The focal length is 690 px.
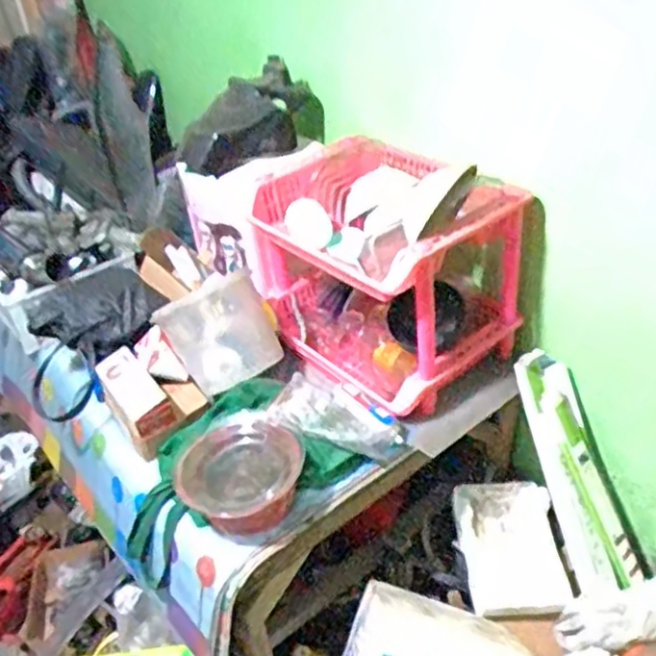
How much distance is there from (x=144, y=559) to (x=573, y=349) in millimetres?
868

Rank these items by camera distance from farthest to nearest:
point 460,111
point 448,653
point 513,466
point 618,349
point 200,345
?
1. point 460,111
2. point 513,466
3. point 200,345
4. point 618,349
5. point 448,653

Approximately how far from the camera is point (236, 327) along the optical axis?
1332mm

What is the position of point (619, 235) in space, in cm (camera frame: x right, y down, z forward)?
(47.4, -15.1, 111.2)

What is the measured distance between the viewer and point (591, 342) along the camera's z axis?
1250 mm

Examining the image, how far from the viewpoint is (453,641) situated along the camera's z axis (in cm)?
111.7

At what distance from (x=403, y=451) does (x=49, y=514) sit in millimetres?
1225

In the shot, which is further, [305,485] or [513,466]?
[513,466]

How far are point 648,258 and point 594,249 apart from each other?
9.3 centimetres

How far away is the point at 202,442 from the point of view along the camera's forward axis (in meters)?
1.144

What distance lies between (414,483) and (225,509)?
520 mm

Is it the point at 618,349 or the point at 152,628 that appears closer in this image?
the point at 618,349

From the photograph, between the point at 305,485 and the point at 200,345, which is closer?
the point at 305,485

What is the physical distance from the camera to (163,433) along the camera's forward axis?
4.162 ft

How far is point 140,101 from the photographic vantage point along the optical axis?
6.108ft

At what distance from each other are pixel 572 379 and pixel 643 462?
20.3 centimetres

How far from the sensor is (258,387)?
122.0 centimetres

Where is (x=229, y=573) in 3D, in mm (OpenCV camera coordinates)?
(-157, 391, 1090)

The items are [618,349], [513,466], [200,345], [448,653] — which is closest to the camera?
[448,653]

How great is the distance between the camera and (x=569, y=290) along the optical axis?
1246 millimetres

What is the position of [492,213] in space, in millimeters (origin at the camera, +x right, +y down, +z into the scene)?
(270, -189, 1127)

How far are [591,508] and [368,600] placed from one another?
44.5 cm

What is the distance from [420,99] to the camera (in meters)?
1.678
